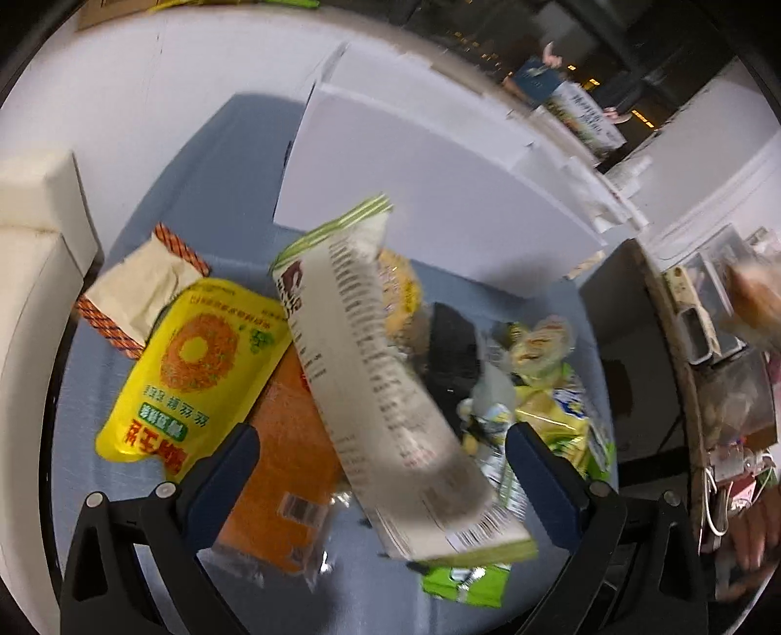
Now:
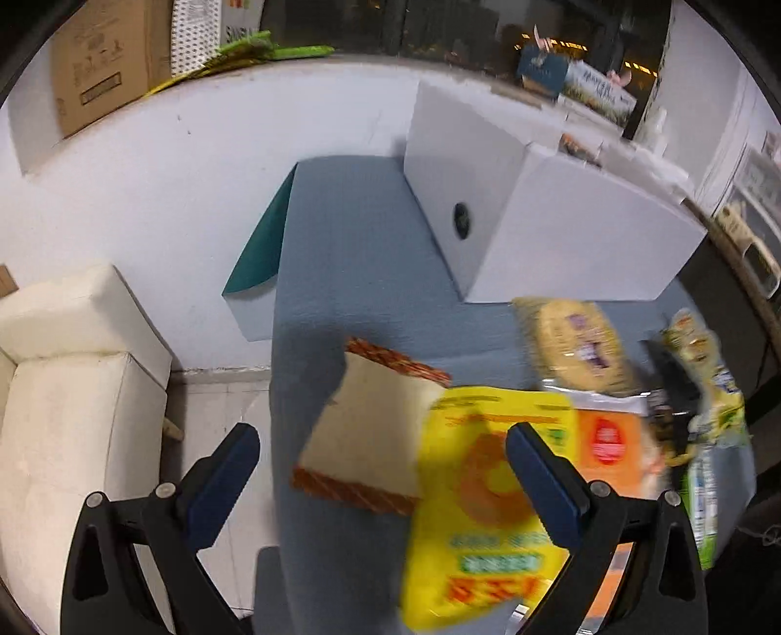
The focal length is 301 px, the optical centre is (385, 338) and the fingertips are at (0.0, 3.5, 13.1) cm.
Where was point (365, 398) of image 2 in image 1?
[144, 265]
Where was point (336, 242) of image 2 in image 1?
[208, 158]
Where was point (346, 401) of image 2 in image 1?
[130, 263]
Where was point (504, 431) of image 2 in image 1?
[218, 316]
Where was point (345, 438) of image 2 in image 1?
[118, 287]
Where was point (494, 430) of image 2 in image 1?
[212, 313]
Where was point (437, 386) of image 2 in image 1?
[197, 272]
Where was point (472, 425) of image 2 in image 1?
[200, 305]
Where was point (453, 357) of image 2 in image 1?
[230, 259]
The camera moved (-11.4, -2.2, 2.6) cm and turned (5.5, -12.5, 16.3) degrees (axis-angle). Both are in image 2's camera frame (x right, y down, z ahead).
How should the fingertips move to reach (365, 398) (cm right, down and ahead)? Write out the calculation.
Match in image 1: (144, 265)
Lens distortion: too large to triangulate
Estimated depth ≈ 15.2 cm
Right of the camera = (x − centre x) × depth ÷ focal length = (365 − 385) × 15.2 ÷ 301 = -1.0 cm
Down from the camera = (y − centre y) × depth ÷ focal length = (398 − 338) × 15.2 ÷ 301 = 3.0 cm
Offset = (right, down, depth) − fingertips = (-1.0, 3.0, 15.2) − (0.0, 3.5, 13.1) = (-1.0, -0.5, 2.1) cm
Between the fingers? no
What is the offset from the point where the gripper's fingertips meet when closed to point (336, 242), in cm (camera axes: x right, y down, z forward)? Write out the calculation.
Match in image 1: (208, 158)
Lens distortion: too large to triangulate
Estimated depth ≈ 23.0 cm
Right of the camera ≈ -3.9 cm
Down from the camera ≈ -7.7 cm
Offset = (right, down, depth) − fingertips = (-3.9, -7.7, 23.0) − (0.0, 3.5, 13.1) = (-3.9, -11.2, 9.9) cm
Between the fingers? no
